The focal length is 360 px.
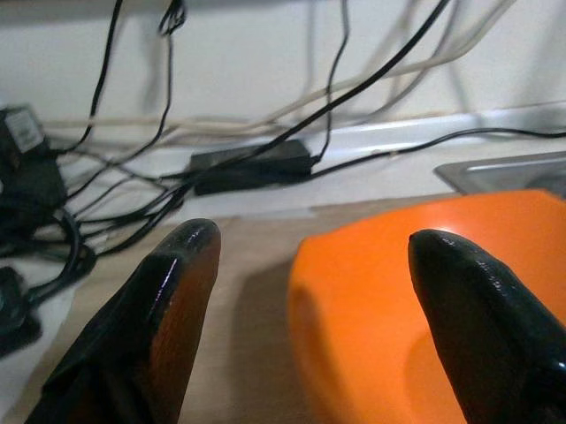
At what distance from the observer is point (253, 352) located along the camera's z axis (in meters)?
0.20

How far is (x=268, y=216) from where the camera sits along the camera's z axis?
33.9 centimetres

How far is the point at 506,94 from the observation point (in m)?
0.45

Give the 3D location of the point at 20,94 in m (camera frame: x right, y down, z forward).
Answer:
(-0.287, -0.127, 0.378)

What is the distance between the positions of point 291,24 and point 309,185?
0.17m

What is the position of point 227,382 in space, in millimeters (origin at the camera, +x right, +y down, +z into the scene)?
(-31, 89, 185)

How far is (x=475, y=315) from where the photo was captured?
0.231 feet

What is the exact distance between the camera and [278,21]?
371 mm

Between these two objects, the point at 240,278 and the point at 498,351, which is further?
the point at 240,278

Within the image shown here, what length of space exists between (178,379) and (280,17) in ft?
1.25

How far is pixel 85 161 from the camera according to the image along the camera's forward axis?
0.40m

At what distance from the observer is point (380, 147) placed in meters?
0.44

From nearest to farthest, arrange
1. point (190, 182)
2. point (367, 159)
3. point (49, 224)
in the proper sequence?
point (49, 224) → point (190, 182) → point (367, 159)

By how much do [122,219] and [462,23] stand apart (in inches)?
16.46

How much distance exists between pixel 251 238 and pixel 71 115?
0.26 meters

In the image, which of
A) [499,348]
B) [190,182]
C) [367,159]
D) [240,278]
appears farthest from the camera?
[367,159]

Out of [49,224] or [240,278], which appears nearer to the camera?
[240,278]

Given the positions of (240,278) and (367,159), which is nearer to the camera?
(240,278)

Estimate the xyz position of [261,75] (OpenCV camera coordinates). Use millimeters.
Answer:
(-30, -154, 396)

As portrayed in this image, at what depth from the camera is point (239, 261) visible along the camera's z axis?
276 mm

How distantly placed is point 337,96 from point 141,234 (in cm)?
25.7

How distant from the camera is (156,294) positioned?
2.59 inches

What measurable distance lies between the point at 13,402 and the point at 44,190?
230 mm
